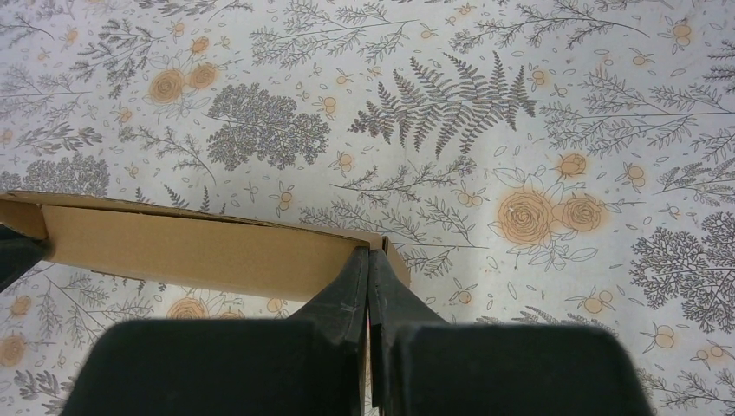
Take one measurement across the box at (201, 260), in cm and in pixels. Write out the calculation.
Actual size ≈ 3.7 cm
Edges: (198, 286), (208, 214)
Size in pixels = sqrt((208 - 198)^2 + (286 - 214)^2) = 73 px
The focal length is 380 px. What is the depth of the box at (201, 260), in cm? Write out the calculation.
Depth = focal length * actual size / size in pixels = 380 * 3.7 / 73 = 19.3 cm
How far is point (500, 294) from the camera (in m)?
0.278
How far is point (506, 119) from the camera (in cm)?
31.0
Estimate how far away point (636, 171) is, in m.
0.282
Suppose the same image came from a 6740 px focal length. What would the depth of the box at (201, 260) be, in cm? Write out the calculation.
Depth = focal length * actual size / size in pixels = 6740 * 3.7 / 73 = 341.6 cm
